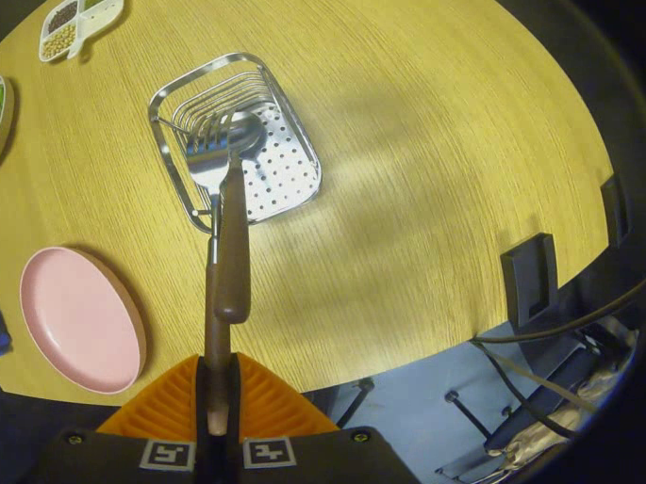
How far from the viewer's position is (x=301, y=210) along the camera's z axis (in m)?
0.27

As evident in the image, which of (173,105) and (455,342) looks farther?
(455,342)

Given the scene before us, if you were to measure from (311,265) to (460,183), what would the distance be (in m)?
0.17

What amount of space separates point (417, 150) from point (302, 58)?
14.4cm

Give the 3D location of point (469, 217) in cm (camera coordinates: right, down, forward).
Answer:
(14.4, -2.5, 27.4)

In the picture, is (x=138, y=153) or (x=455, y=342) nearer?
(x=138, y=153)

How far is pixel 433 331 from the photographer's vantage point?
0.941 feet

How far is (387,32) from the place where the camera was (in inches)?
9.57

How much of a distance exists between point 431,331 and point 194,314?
238 mm

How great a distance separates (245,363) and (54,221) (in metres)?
0.33

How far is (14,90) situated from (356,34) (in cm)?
51.1

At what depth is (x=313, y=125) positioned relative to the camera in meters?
0.26

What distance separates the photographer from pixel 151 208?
0.27 meters

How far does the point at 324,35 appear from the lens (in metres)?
0.24

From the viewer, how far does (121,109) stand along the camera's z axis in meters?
0.25

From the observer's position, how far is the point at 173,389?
3.71 inches

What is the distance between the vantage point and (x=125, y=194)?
0.865 feet

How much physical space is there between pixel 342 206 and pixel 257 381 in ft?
0.63

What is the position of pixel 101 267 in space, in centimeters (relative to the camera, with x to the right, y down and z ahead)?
(-21.4, 3.1, 24.6)

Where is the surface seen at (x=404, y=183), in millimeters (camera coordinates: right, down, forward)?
(75, -58, 268)
